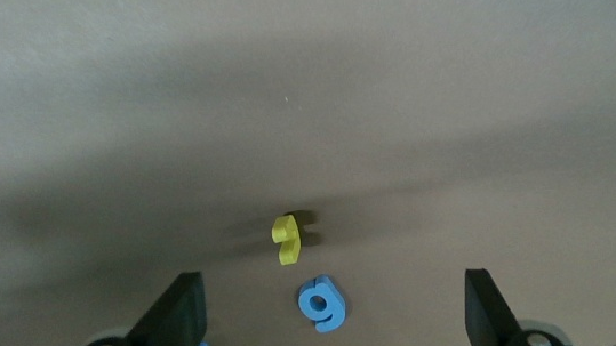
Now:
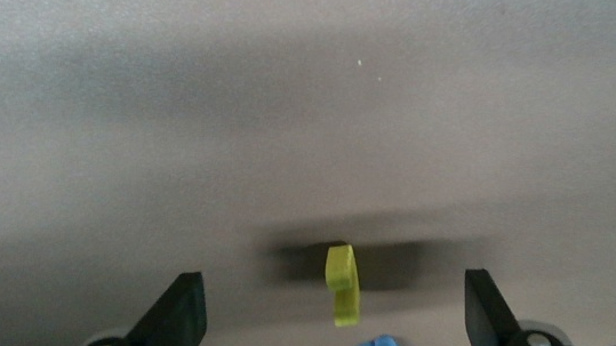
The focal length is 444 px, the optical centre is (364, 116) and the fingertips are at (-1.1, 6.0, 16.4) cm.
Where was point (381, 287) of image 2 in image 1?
[315, 237]
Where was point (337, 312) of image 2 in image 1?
[282, 257]
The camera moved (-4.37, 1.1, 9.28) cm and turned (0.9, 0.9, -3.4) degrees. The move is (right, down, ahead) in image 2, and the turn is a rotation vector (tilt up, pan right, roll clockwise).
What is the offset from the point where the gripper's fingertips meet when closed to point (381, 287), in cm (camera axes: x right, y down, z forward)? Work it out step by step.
Match in image 1: (315, 237)
Lens distortion: small
Corrected for the turn = (315, 237) rotated by (-0.9, -0.9, 3.4) degrees = (300, 241)
Disparity in x = 300 - 381 = -81 px
Pixels from centre = 300 - 364 = -64 px
Depth = (focal length * move right - pixels from centre * move ahead) / disparity = (444 * (-4.37) - (-64) * 9.28) / (-81) = (-1940.28 - (-593.92)) / (-81) = -1346.36 / (-81) = 16.6 cm
Right of the camera = (x - centre x) * depth / focal length = (381 - 364) * 16.6 / 444 = 0.6 cm
Down from the camera = (y - centre y) * depth / focal length = (287 - 116) * 16.6 / 444 = 6.4 cm
From the fingertips = (right, down, depth) - fingertips = (0.6, 6.4, 16.6) - (-1.1, 6.0, 16.4) = (1.7, 0.4, 0.2) cm
Between the fingers? yes
